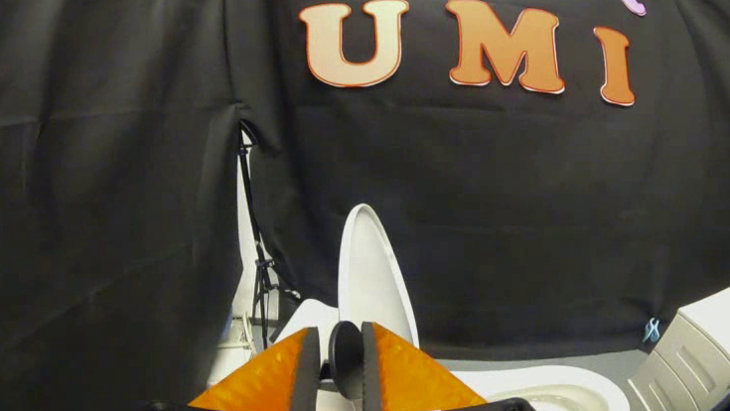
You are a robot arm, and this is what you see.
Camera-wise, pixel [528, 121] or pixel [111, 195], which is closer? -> pixel [111, 195]
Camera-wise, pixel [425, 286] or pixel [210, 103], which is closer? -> pixel [210, 103]
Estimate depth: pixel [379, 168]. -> 99.8 cm
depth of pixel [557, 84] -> 81.8 cm
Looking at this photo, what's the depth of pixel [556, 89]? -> 82.4 cm
